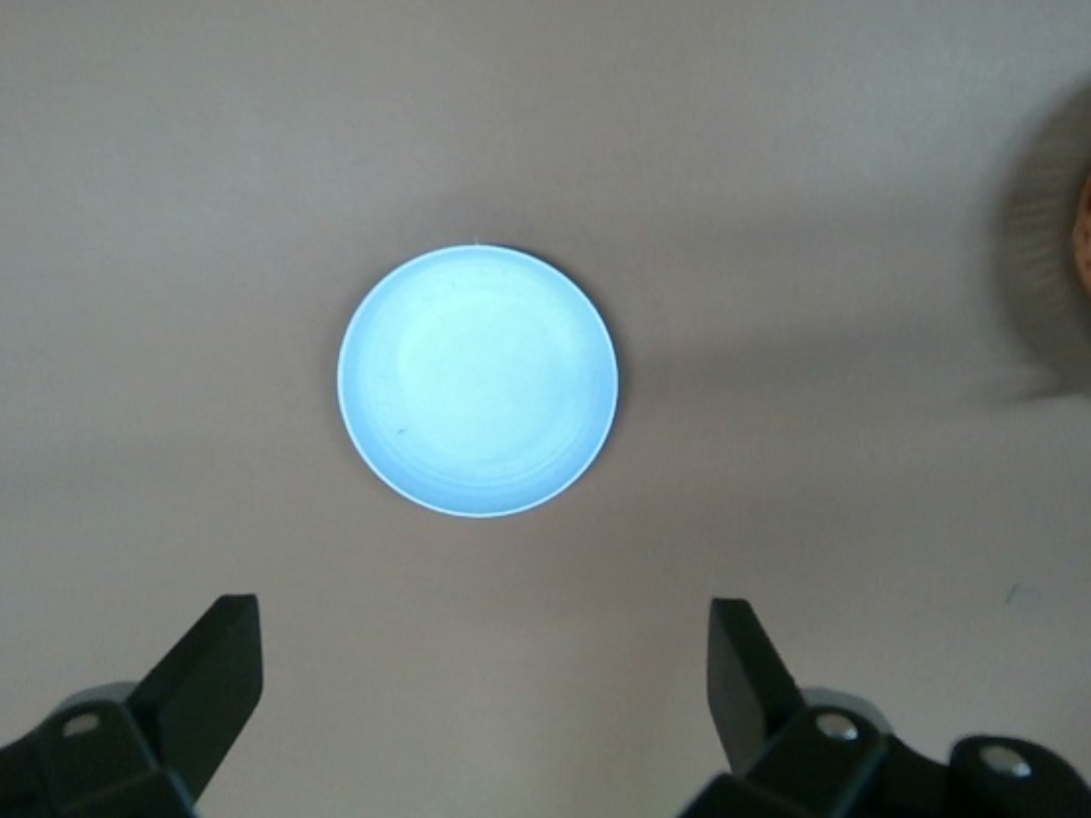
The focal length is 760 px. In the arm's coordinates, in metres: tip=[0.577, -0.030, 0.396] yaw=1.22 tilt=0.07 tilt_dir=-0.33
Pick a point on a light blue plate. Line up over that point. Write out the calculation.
Light blue plate: at (475, 361)
Spot straight below the gripper: (517, 354)
Offset right in the picture ≈ -0.030 m
Offset up in the picture ≈ -0.006 m
Picture right, in the arm's axes = (cos(yaw), sin(yaw)) = (cos(1.22), sin(1.22)) = (0.344, 0.939)
Picture up, in the arm's axes = (-sin(yaw), cos(yaw)) = (-0.939, 0.344)
Move = offset right · picture right + offset up · picture up = -0.030 · (0.344, 0.939) + (-0.006) · (-0.939, 0.344) = (-0.005, -0.030) m
New position = tip + move = (0.577, -0.030) + (-0.005, -0.030) = (0.572, -0.060) m
Distance to move = √((-0.005)² + (-0.030)²) = 0.030 m
Lined up before moving (within 0.02 m)? 0.030 ≥ 0.02, so no
